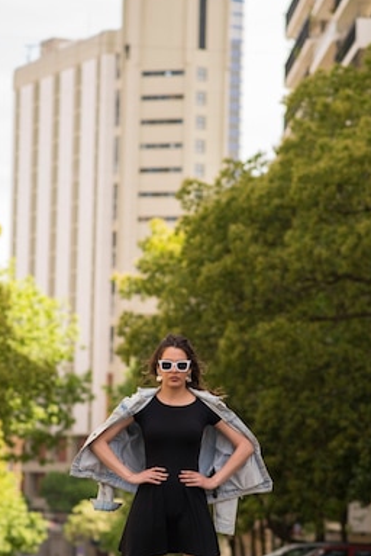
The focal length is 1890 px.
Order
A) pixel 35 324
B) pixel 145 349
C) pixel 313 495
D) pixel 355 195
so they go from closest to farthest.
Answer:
pixel 355 195 → pixel 313 495 → pixel 145 349 → pixel 35 324

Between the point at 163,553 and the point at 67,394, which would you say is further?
the point at 67,394

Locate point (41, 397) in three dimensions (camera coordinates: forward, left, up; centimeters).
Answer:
(5352, 410, -338)

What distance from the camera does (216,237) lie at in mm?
35547

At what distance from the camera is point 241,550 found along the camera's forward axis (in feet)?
233

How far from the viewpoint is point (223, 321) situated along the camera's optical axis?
34621mm

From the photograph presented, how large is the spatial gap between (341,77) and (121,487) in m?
27.1

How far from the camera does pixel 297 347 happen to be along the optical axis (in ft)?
110

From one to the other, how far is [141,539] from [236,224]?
79.3 feet

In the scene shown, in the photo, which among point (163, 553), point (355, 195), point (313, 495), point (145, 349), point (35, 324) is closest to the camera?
point (163, 553)

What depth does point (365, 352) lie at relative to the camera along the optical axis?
1354 inches

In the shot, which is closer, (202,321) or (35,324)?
(202,321)

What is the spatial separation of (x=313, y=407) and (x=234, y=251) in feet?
11.4

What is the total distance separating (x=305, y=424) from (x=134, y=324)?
13.0 m

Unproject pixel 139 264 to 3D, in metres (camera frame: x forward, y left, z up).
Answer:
(56.07, 1.36, 0.39)

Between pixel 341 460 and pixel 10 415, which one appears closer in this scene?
pixel 341 460

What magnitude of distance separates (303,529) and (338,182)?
27.5m

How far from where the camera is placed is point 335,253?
1252 inches

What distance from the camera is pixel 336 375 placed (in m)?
34.4

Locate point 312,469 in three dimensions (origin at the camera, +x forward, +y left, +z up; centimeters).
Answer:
(3763, -254, -383)

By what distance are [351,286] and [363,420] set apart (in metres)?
3.23

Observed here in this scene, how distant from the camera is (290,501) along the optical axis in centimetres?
3972

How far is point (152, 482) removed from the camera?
32.8 feet
